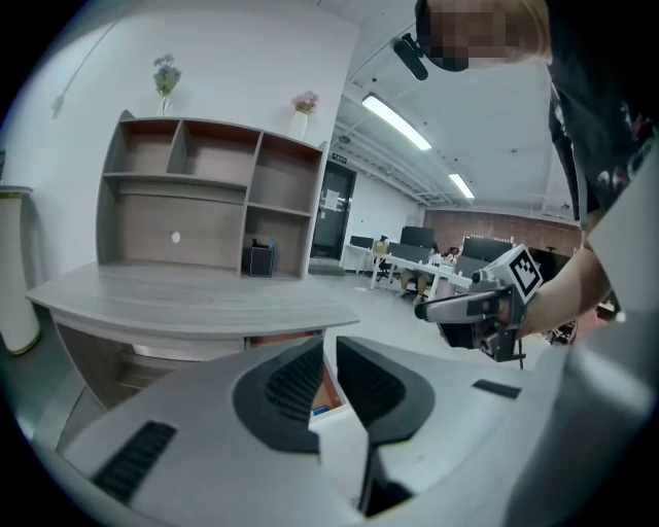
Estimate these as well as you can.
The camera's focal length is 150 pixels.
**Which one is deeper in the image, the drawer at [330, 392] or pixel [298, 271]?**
Pixel [298, 271]

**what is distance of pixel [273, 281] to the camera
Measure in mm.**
482 mm

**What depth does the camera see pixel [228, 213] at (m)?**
0.468 m

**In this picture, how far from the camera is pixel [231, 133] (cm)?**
35.2 cm

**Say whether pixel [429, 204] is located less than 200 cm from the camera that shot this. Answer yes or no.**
No

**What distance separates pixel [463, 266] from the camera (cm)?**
131.3 cm

